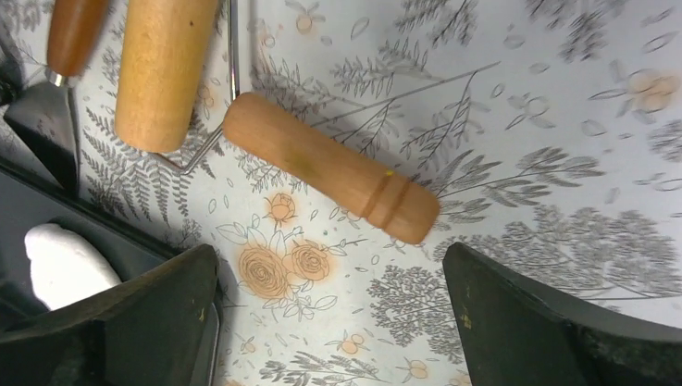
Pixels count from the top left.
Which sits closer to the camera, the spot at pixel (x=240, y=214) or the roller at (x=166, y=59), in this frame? roller at (x=166, y=59)
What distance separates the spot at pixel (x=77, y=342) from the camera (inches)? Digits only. 2.7
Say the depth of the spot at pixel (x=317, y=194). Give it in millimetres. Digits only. 235
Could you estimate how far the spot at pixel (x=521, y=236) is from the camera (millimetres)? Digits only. 198
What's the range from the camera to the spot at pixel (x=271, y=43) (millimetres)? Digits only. 212
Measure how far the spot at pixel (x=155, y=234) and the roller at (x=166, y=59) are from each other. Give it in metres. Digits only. 0.154
